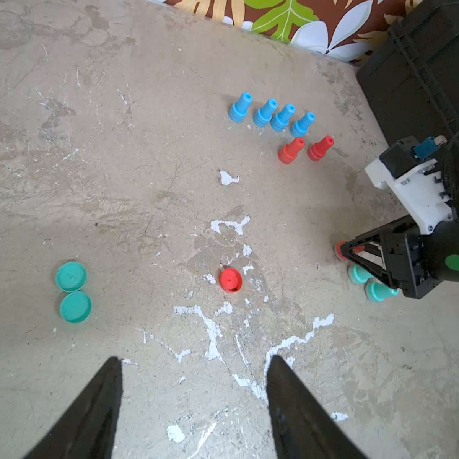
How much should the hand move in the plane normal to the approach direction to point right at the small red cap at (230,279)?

Shift 38 mm right and 100 mm down.

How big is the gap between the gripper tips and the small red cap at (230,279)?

I estimate 208 mm.

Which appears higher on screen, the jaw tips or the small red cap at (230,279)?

The small red cap at (230,279) is higher in the picture.

